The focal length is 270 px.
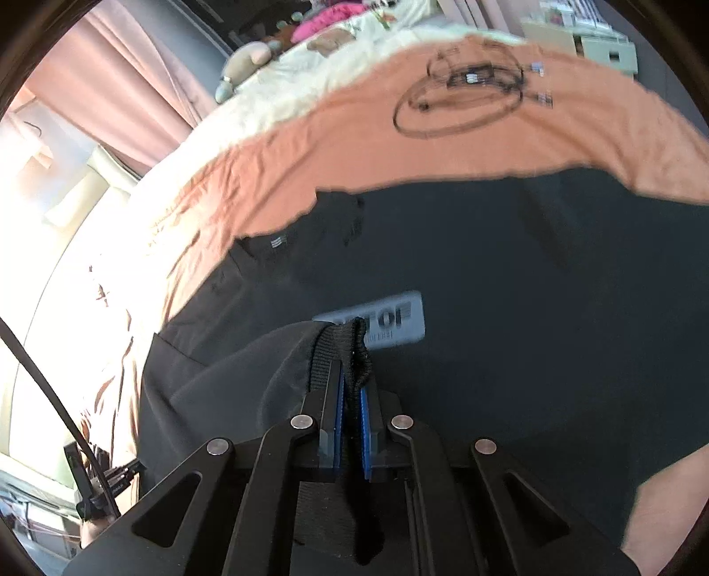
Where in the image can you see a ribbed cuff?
(350, 350)

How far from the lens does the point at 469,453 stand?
0.066 m

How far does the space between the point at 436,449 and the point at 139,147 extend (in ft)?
5.409

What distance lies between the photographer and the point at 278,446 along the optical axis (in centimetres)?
6.8

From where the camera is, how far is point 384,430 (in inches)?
3.02

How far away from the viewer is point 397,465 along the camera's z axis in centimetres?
6.6

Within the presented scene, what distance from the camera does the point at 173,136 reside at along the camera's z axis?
1.023 m

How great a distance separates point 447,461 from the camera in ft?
0.201

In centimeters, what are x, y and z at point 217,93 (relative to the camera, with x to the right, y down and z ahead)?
(-63.3, -95.3, 91.6)

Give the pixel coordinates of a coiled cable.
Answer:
[461, 98]

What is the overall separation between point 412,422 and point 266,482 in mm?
47

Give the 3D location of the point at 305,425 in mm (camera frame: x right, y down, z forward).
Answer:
(-14, 39, 76)

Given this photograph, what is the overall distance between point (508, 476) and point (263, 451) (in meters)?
0.069

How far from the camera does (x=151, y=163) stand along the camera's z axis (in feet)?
3.389

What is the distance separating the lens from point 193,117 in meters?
0.992
